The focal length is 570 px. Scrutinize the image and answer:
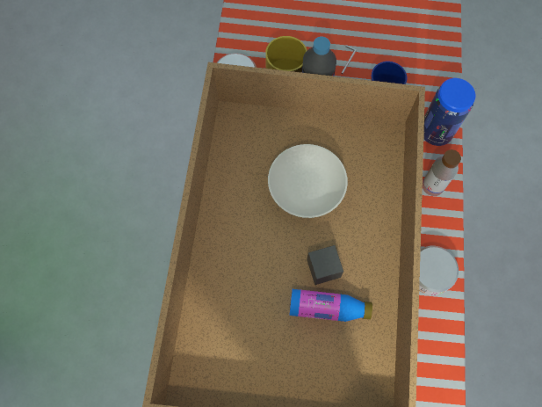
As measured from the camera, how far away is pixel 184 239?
3.135 ft

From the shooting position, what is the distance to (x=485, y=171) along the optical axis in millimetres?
1912

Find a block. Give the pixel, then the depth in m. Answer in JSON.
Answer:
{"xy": [324, 265], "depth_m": 0.981}

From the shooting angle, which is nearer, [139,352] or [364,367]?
[364,367]

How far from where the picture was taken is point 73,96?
202.1 cm

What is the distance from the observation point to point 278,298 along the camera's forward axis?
39.82 inches

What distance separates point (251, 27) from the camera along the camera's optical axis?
3.992ft

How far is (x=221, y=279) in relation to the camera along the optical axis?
1025mm

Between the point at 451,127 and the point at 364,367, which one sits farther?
the point at 451,127

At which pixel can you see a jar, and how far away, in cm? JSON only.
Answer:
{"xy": [448, 111], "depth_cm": 99.7}

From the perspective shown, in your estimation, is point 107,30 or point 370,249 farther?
point 107,30

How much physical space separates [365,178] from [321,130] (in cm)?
13.2

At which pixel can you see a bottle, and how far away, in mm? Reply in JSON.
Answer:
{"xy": [441, 173], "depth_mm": 993}

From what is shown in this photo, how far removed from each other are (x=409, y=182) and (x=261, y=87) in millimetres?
332

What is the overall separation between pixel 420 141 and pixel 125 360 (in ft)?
3.779

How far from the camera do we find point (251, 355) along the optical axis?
978mm

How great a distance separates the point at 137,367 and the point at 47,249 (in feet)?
1.552

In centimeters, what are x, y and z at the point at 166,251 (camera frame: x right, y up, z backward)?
(-33.0, -15.3, -182.3)

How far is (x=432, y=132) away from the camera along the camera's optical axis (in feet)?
3.524

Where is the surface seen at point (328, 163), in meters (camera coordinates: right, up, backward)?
(0.109, 0.077, -1.082)

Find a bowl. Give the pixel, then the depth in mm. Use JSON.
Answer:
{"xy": [307, 180], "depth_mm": 1085}
